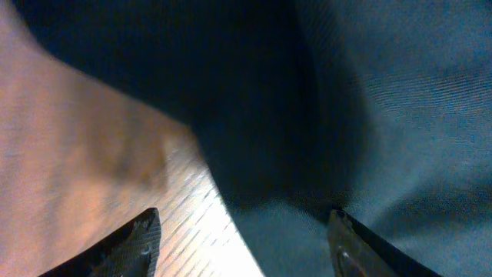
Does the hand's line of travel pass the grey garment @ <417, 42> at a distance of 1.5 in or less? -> no
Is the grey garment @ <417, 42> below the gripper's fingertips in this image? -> No.
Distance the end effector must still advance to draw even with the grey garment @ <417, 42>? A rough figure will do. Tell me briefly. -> Looks like 1 in.
